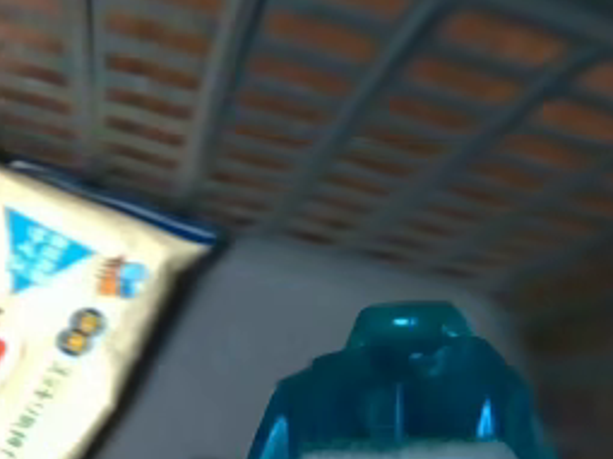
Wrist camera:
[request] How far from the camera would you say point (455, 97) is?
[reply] Point (455, 97) sits about 195 mm away.
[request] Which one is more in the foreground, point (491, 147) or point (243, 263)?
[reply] Point (491, 147) is closest.
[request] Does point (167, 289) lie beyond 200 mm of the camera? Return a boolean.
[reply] True
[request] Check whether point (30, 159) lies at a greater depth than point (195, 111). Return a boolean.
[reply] True
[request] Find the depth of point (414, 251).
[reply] Depth: 329 mm.
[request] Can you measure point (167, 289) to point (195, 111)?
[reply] Best guess: 105 mm.
